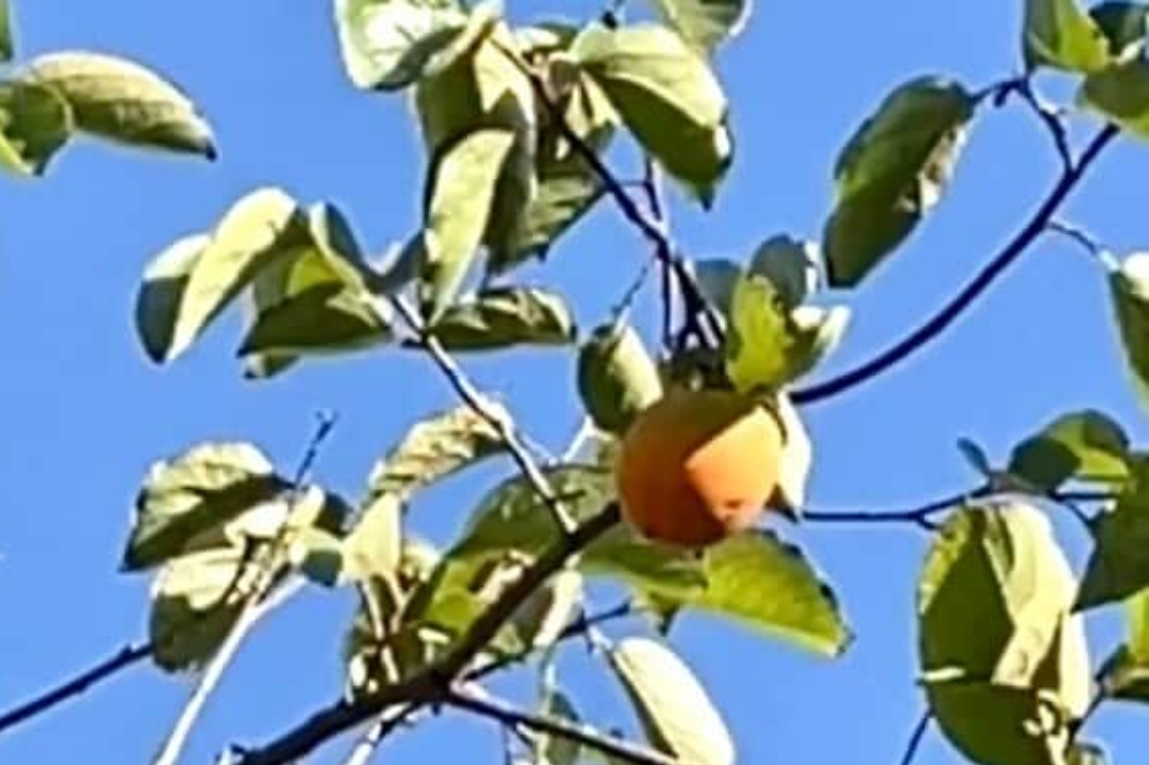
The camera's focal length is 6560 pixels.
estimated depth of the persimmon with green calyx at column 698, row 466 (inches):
97
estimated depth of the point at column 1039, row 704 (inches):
92
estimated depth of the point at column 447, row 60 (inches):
98
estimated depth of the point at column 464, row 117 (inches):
99
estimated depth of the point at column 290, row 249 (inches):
103
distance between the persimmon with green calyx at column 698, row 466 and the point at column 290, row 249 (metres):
0.24
